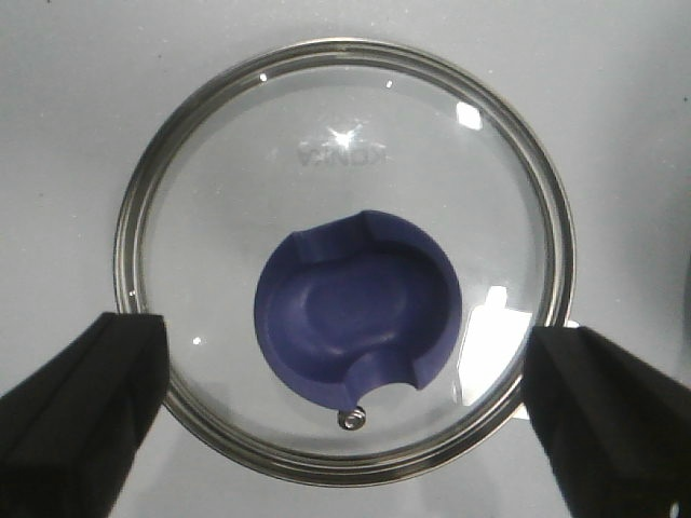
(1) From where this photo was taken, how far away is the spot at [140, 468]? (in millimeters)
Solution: Maybe 221 millimeters.
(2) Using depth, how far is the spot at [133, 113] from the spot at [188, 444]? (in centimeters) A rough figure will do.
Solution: Straight line: 13 centimeters.
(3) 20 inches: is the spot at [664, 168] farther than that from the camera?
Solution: no
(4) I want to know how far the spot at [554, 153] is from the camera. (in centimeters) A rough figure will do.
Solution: It's 21 centimeters away.
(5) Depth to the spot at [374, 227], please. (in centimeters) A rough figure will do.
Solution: The depth is 15 centimeters.
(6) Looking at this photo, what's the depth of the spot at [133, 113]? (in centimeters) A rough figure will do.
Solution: Around 20 centimeters.
